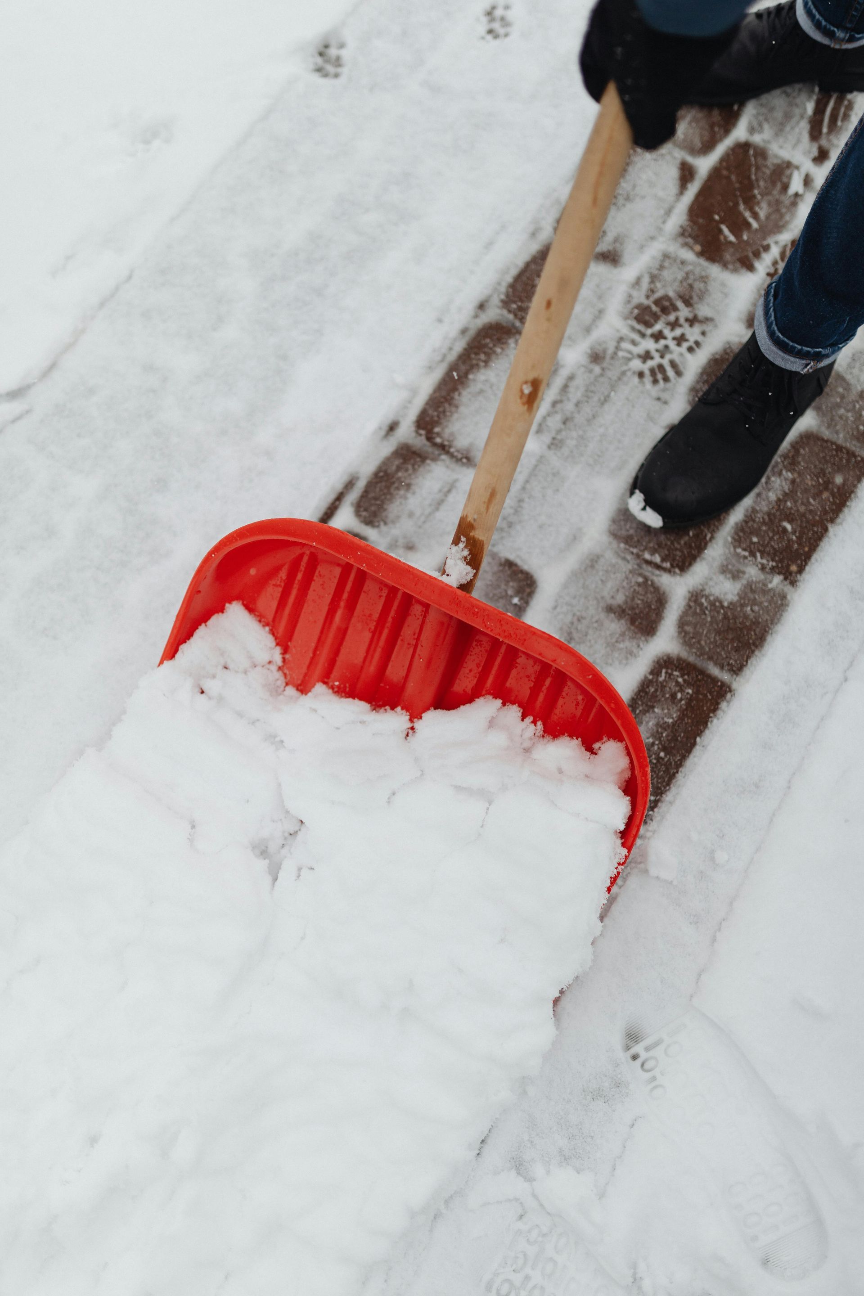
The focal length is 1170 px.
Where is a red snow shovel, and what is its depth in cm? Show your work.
Location: (415, 610)
Edges: (369, 701), (615, 92)
Size in the image = sqrt((615 - 369)^2 + (701 - 92)^2) = 657 px
True size: about 61.4 cm
Distance from the camera = focal length * true size / size in the image = 1170 * 61.4 / 657 = 109.3 cm
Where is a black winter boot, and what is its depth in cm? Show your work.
Location: (724, 439)
Edges: (644, 520), (825, 364)
Size in the image = sqrt((825 - 644)^2 + (520 - 364)^2) = 239 px
True size: about 25.5 cm
Distance from the camera = focal length * true size / size in the image = 1170 * 25.5 / 239 = 124.8 cm
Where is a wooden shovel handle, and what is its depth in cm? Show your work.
Location: (547, 327)
Edges: (461, 587), (613, 82)
Size in the image = sqrt((613 - 461)^2 + (587 - 82)^2) = 527 px
True size: about 43.1 cm
Distance from the camera = focal length * true size / size in the image = 1170 * 43.1 / 527 = 95.7 cm
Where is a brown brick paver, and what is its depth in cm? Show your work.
Location: (675, 714)
Edges: (654, 804), (686, 657)
Size in the image = sqrt((686 - 654)^2 + (804 - 657)^2) = 150 px
True size: about 15.9 cm
Distance from the camera = focal length * true size / size in the image = 1170 * 15.9 / 150 = 124.0 cm
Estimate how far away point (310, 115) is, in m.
1.402
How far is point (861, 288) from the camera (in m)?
1.060
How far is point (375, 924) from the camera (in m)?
1.053
